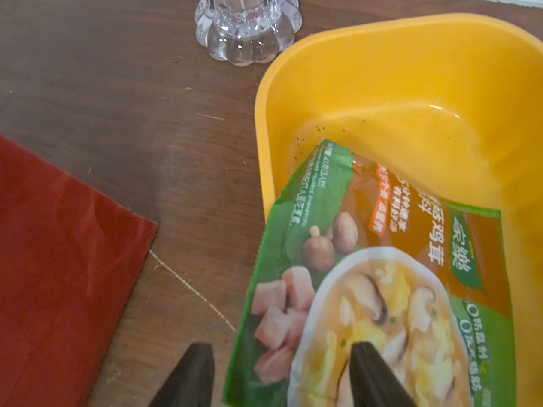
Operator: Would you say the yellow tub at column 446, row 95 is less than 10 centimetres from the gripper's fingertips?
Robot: No.
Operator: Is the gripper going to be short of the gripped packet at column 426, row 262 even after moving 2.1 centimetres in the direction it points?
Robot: Yes.
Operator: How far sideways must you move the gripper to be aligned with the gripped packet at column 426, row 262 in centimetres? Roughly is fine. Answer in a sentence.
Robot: The lateral offset of the gripped packet at column 426, row 262 from the gripper fingertips is 7 centimetres to the right.
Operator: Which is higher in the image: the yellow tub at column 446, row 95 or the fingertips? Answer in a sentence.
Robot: The yellow tub at column 446, row 95 is higher in the image.
